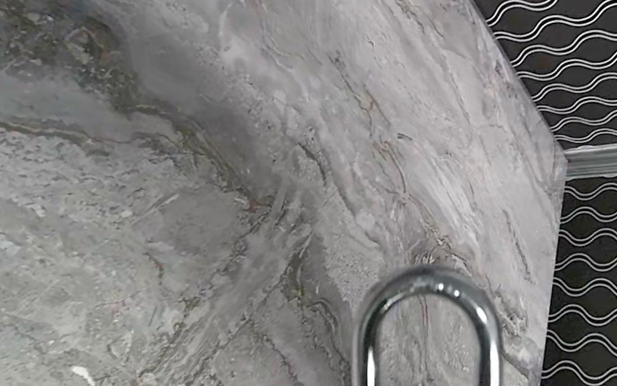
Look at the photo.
Relative to the camera, is point (485, 322) nearer than point (125, 297)? yep
Which one is closer to the lens, point (429, 158) or point (95, 379), in this image? Going with point (95, 379).
From the camera, how far is point (484, 319)? Round it. Estimated at 8 cm.
what depth is point (606, 180) at
Round it. I'd say 78 cm.
how far away is point (616, 199) from the camera in this shot
Round it. Its depth is about 75 cm.
